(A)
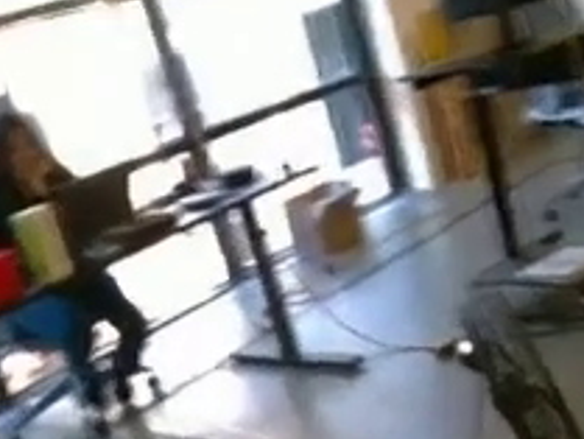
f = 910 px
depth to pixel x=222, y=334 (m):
4.23
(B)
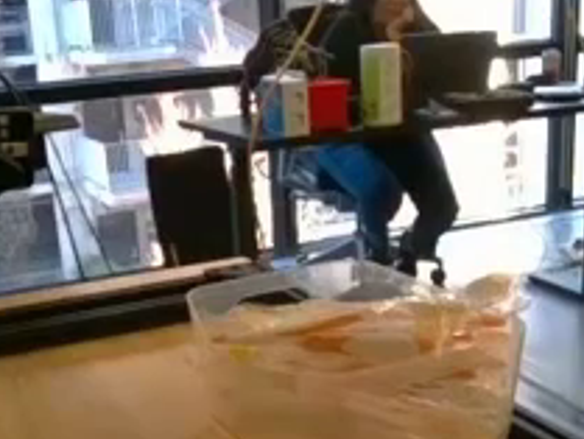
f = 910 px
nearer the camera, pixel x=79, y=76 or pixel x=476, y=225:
pixel x=79, y=76
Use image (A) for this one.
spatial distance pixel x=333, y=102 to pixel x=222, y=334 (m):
1.92
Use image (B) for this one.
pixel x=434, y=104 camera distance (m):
2.78
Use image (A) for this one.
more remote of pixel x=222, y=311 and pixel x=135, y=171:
pixel x=222, y=311
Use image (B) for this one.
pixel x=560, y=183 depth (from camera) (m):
4.45
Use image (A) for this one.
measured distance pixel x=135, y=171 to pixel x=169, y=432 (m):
0.99
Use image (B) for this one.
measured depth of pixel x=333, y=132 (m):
2.53
